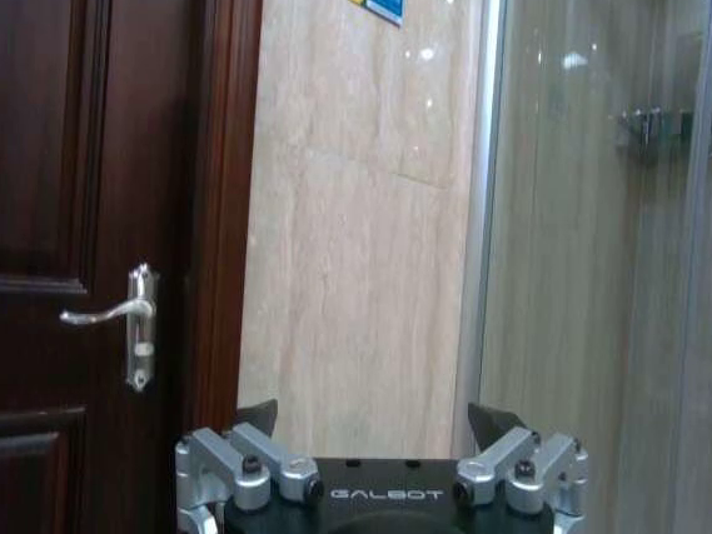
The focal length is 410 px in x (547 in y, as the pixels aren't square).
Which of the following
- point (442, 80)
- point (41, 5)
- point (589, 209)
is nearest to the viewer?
point (41, 5)

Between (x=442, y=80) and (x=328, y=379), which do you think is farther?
(x=442, y=80)

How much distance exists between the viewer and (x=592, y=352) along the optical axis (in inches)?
27.12

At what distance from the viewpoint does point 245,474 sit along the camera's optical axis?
0.127 m

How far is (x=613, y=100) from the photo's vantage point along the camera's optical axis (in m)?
0.696

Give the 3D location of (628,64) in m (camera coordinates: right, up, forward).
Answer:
(0.450, 0.251, 0.680)

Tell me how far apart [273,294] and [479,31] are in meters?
0.628

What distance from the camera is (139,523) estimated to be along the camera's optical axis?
2.117 ft

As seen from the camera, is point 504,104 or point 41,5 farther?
point 504,104

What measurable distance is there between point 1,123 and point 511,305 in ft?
2.828

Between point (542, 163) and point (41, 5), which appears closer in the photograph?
point (41, 5)

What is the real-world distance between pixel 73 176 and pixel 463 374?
2.464 ft

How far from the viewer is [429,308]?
0.837 meters

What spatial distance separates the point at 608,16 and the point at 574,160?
7.37 inches

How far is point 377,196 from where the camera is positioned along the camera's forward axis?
753 mm

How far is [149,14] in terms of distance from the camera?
0.633 meters

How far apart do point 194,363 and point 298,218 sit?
0.230m

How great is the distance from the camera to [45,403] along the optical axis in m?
0.582

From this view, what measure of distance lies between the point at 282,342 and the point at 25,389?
362 millimetres

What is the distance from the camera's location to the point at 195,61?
0.637 metres

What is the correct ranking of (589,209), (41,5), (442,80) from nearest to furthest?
1. (41,5)
2. (589,209)
3. (442,80)

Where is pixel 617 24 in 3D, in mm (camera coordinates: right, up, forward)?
(443, 309, 700)

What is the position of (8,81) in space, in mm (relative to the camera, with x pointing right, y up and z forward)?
(-473, 189, 554)
